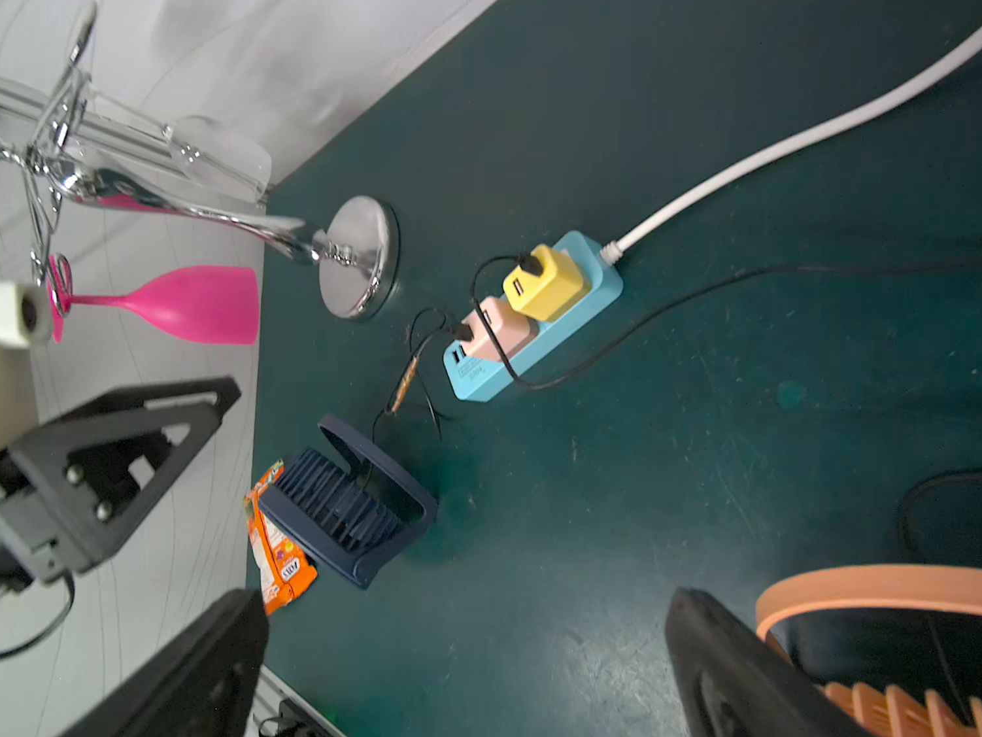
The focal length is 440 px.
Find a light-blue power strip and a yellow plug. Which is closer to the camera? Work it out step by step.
Light-blue power strip: pixel (479, 378), depth: about 37.2 cm
Yellow plug: pixel (544, 296), depth: about 29.1 cm
Depths: 29.1 < 37.2
Closer to the camera: yellow plug
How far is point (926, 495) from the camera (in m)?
0.21
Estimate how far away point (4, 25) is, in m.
0.48
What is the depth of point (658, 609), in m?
0.28
